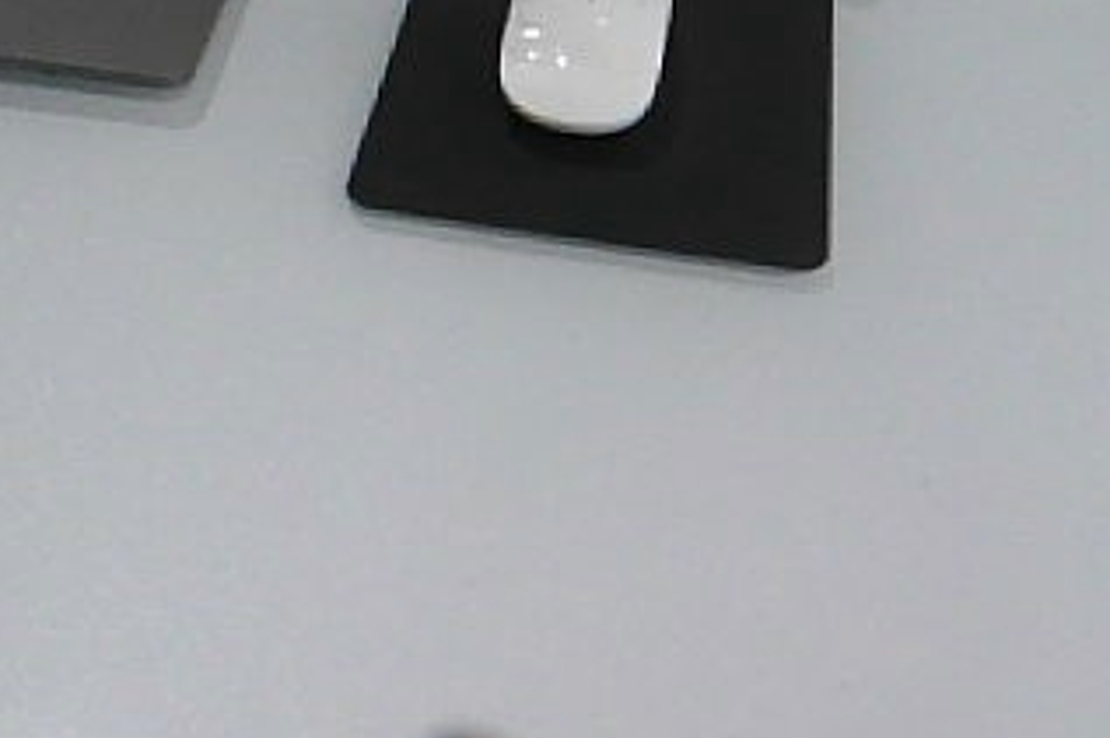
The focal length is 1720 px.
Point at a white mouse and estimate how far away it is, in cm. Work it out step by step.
Position in the image: (590, 19)
Endpoints: (506, 33), (658, 58)
Size in the image = √((658 − 506)² + (58 − 33)²) = 154 px
Real size ≈ 5.5 cm
Depth = focal length × real size / size in the image = 1720 × 5.5 / 154 = 61.4 cm
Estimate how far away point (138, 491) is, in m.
0.48
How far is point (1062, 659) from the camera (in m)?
0.47
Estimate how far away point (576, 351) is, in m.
0.54
